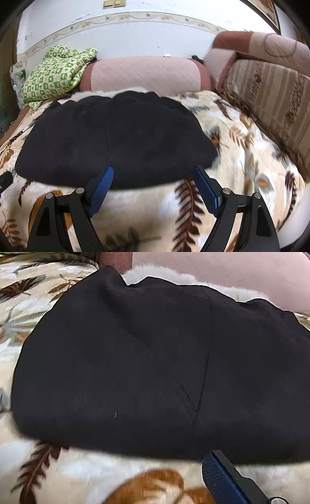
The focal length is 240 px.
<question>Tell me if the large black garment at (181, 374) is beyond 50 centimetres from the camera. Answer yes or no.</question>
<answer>No.</answer>
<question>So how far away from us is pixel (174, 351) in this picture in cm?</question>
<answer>Approx. 22.4 centimetres.</answer>
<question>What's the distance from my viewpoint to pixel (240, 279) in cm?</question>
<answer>Approx. 62.6 centimetres.</answer>
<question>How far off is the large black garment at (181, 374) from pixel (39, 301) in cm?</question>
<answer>Approx. 35.5 centimetres.</answer>
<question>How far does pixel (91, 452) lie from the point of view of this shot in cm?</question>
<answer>Approx. 22.5 centimetres.</answer>
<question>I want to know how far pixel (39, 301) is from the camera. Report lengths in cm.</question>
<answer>Approx. 42.4 centimetres.</answer>
